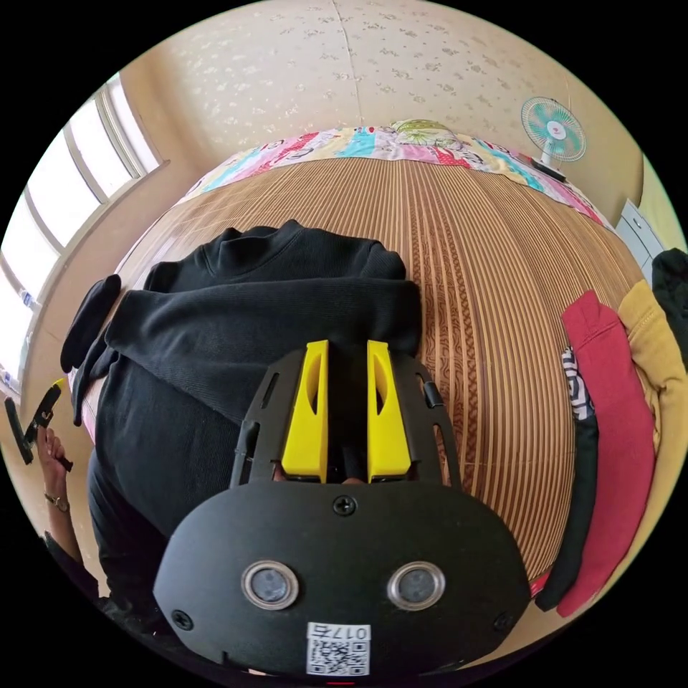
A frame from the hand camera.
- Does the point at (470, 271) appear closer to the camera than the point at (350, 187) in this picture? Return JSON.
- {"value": true}
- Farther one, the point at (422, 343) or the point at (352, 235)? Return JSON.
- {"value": "point at (352, 235)"}
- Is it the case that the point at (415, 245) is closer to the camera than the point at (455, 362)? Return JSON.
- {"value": false}
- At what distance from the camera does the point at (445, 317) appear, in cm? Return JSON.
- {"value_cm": 18.0}
